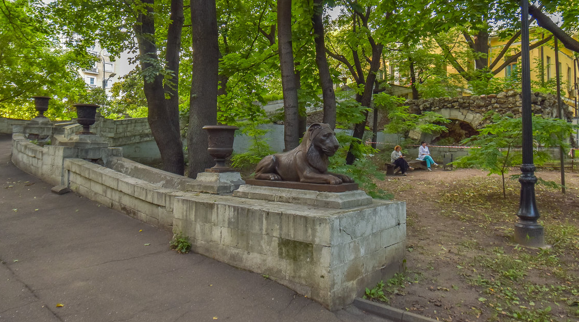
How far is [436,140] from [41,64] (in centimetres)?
2266

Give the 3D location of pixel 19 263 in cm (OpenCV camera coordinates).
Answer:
(-342, 130, 438)

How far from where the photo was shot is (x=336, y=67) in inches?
665

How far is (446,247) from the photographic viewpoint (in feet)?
19.5

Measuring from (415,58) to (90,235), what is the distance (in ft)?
54.8

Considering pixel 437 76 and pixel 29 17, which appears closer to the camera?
pixel 29 17

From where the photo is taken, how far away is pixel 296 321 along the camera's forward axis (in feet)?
11.5

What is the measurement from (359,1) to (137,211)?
30.4 feet

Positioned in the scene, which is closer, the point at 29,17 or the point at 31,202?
the point at 31,202

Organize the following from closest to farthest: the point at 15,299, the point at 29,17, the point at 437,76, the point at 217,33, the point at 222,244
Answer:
1. the point at 15,299
2. the point at 222,244
3. the point at 217,33
4. the point at 29,17
5. the point at 437,76

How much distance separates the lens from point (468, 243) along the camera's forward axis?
6113mm

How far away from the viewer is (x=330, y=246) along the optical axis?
363 cm

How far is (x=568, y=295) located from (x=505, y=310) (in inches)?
41.4

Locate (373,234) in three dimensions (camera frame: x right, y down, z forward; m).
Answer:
(1.04, 0.91, 4.29)

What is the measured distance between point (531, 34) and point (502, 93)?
4.44 m

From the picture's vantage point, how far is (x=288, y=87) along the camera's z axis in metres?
7.74

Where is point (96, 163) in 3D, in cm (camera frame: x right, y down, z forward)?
(-483, 6, 865)

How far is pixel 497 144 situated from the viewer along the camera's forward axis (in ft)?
30.3

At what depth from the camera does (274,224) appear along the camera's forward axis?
4.12 meters

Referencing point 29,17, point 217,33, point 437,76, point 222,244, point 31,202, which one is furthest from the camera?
point 437,76

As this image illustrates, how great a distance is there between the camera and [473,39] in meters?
21.0

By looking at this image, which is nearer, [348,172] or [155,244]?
[155,244]

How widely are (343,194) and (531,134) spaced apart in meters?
4.15
